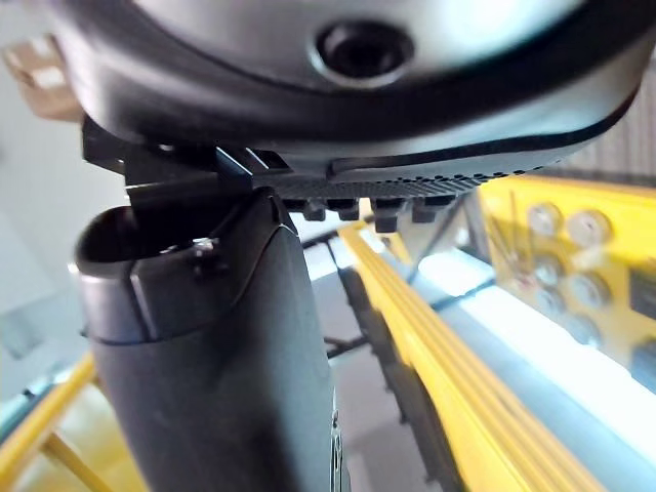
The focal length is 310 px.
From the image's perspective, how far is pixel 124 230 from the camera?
62 millimetres

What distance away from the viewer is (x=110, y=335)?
0.048 m

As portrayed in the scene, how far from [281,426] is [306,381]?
13 millimetres

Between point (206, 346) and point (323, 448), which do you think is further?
point (323, 448)

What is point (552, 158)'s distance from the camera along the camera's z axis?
72 millimetres

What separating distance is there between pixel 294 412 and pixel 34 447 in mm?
642

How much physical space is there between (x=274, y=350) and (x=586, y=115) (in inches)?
3.07

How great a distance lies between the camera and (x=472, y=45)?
4.7cm

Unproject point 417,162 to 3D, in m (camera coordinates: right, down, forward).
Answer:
(0.019, -0.020, 0.070)

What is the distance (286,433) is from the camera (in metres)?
0.065

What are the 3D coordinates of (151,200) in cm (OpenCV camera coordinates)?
(-3.7, -1.0, 6.3)

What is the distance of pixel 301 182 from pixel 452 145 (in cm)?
3.6

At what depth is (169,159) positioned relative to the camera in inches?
2.53

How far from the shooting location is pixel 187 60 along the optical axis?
0.049 meters

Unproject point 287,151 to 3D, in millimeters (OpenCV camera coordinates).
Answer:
(-10, -21, 64)

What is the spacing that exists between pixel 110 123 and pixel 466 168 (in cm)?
7.9

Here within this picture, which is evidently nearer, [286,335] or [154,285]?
[154,285]

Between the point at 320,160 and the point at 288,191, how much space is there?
2.1cm

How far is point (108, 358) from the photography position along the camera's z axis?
49 millimetres

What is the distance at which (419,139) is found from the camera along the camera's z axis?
0.194 feet
